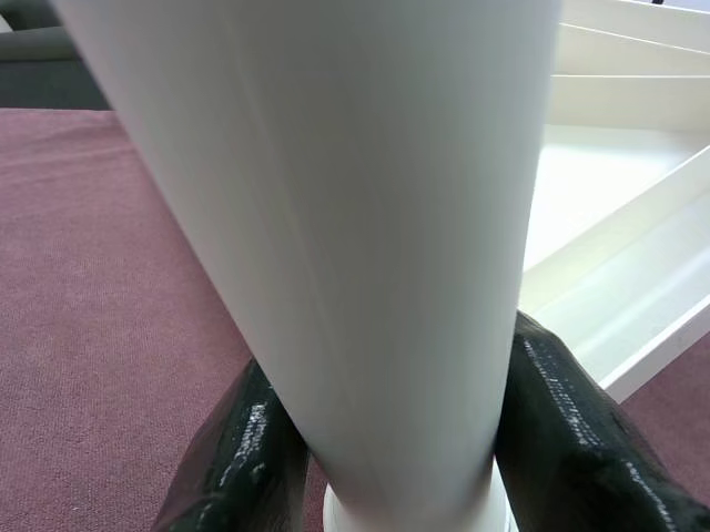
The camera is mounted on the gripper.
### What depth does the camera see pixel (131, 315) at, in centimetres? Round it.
26

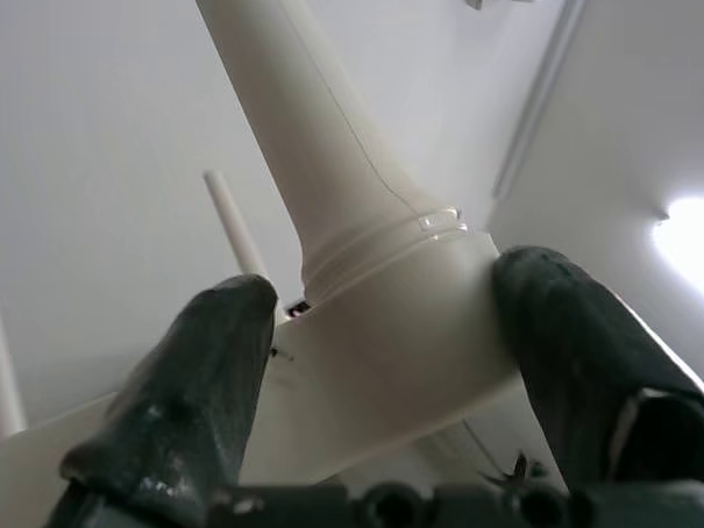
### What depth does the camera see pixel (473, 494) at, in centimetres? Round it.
5

